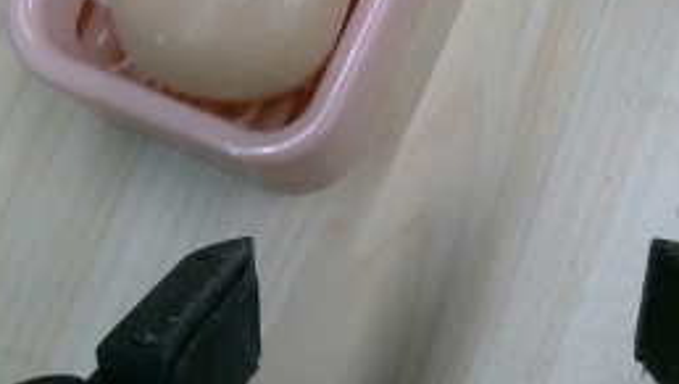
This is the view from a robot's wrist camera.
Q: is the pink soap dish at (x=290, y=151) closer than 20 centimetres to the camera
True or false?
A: true
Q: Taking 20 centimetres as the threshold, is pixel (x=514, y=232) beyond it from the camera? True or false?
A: false
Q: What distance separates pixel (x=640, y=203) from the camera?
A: 15.1 centimetres
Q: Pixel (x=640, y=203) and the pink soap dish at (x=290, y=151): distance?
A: 9.7 centimetres
